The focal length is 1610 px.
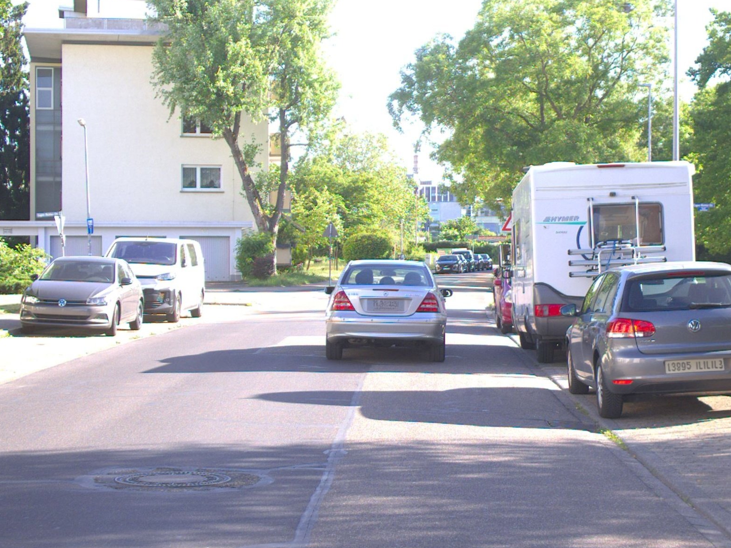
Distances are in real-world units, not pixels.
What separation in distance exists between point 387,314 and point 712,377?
698 centimetres

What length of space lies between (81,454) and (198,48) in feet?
205

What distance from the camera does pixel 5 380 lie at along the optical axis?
65.3 ft

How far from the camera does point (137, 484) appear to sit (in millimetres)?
10831

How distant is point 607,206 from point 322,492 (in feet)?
38.6

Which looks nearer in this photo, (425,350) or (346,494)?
(346,494)

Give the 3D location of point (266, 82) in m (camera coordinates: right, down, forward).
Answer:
(-4.62, -8.88, 74.90)

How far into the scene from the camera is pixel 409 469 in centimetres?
1173

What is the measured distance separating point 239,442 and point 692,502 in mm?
3966

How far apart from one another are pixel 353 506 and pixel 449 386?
877 centimetres

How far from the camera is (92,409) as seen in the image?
53.0ft

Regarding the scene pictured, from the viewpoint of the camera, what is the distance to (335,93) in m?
76.9

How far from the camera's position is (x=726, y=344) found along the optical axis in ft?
49.4

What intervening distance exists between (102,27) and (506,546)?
7242 cm

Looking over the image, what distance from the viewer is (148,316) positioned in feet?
103

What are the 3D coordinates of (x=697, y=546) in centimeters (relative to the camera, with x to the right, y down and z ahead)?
(184, 150, 887)

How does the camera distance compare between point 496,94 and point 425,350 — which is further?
point 496,94

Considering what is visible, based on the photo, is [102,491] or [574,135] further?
[574,135]

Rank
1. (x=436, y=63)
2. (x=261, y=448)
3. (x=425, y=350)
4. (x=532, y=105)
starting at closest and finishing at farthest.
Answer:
(x=261, y=448)
(x=425, y=350)
(x=436, y=63)
(x=532, y=105)

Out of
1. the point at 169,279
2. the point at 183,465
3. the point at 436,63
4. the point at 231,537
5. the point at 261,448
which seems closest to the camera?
the point at 231,537

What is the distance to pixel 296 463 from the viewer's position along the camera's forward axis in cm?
1188

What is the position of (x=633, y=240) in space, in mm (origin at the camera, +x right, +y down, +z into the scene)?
(4219, -526, 25239)

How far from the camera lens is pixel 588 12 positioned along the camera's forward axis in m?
70.2
